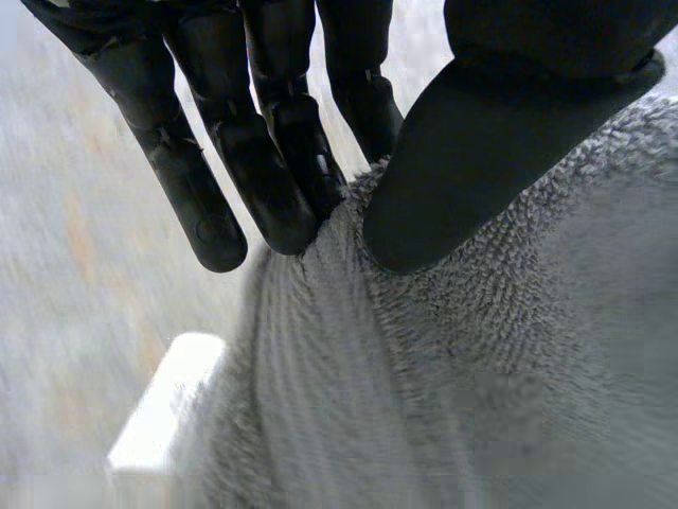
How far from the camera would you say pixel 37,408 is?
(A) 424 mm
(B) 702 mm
(A)
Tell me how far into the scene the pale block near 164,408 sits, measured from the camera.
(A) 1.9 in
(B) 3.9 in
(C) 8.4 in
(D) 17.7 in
(D)
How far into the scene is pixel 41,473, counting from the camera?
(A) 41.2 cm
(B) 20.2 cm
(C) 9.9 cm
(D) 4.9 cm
(A)
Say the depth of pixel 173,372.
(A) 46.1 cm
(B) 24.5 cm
(A)
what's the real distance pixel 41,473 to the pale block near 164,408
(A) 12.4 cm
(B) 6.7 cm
(A)
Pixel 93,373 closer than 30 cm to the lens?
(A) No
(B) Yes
(A)
